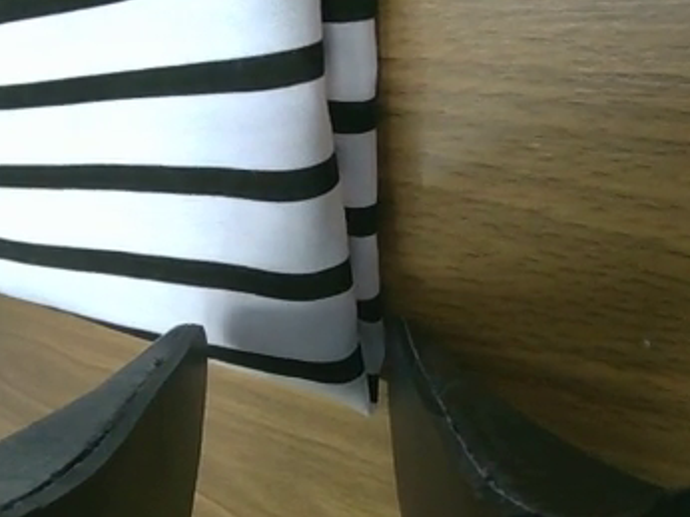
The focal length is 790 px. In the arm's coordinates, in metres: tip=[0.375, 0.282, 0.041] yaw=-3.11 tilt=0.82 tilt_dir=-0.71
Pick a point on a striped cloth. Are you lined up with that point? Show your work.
Striped cloth: at (120, 54)
Spot straight below the gripper: (295, 341)
Error right in the picture ≈ -0.036 m
Error up in the picture ≈ 0.051 m
Picture right, in the arm's axes = (cos(yaw), sin(yaw)) = (cos(-3.11), sin(-3.11)) = (-1.000, -0.032)
Picture up, in the arm's axes = (-sin(yaw), cos(yaw)) = (0.032, -1.000)
Move = error right · picture right + error up · picture up = -0.036 · (-1.000, -0.032) + 0.051 · (0.032, -1.000) = (0.038, -0.050) m
New position = tip + move = (0.375, 0.282) + (0.038, -0.050) = (0.413, 0.232) m
Length of the move = √(0.038² + (-0.050)²) = 0.063 m
Lined up (within 0.02 m)? 0.063 ≥ 0.02, so no
